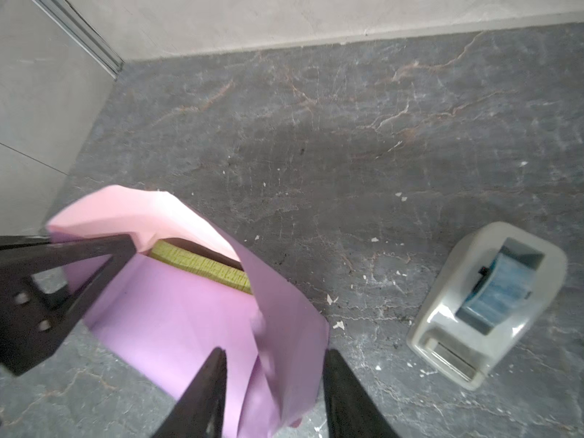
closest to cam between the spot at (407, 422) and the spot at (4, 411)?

The spot at (407, 422).

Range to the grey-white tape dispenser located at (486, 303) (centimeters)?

18 centimetres.

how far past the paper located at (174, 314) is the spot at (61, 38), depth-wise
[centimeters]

35 centimetres.

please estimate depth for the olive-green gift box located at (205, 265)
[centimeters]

17 centimetres.

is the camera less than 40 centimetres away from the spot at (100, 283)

Yes.

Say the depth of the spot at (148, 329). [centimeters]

15 centimetres.

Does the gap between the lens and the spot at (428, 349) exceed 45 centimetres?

No.

